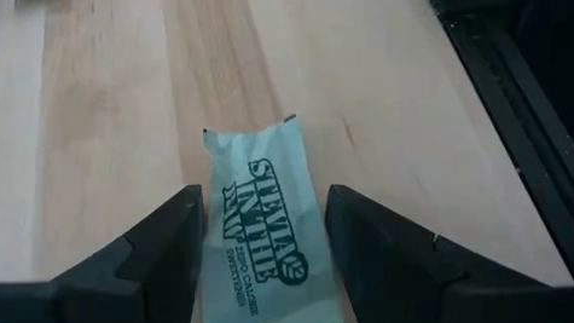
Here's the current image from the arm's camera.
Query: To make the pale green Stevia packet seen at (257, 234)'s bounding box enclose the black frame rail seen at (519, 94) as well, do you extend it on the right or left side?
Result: right
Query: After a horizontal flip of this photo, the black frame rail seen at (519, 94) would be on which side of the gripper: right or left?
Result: left
